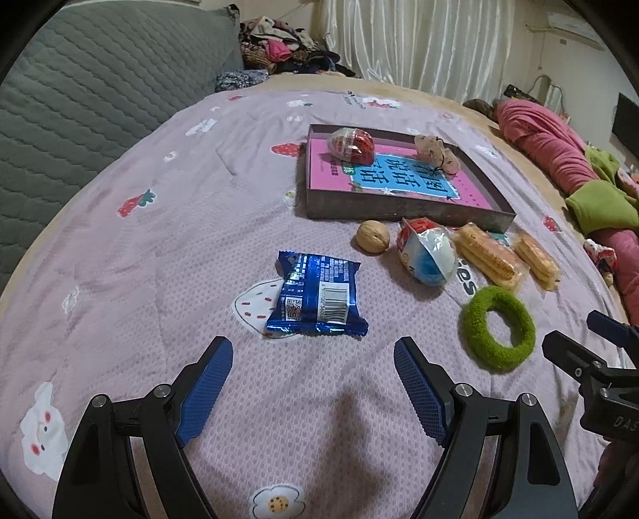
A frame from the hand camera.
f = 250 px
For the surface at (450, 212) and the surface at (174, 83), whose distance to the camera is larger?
the surface at (174, 83)

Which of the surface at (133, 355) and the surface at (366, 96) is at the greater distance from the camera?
the surface at (366, 96)

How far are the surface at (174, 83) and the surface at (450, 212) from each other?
about 96.2 cm

